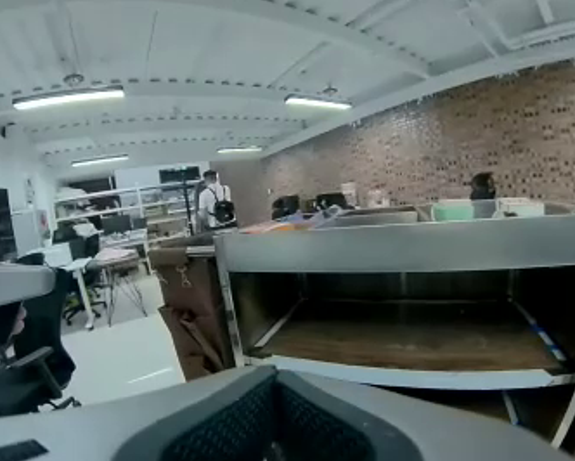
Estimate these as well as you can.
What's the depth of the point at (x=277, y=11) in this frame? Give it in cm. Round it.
Somewhere near 196 cm.

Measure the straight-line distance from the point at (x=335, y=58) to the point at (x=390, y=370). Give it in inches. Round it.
143 in

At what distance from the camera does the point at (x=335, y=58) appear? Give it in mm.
Depth: 3053 mm.

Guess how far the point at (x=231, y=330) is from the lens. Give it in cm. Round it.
I'd estimate 59 cm.

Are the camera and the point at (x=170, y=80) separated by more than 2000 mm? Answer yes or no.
Yes

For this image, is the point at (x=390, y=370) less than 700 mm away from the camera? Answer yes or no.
Yes

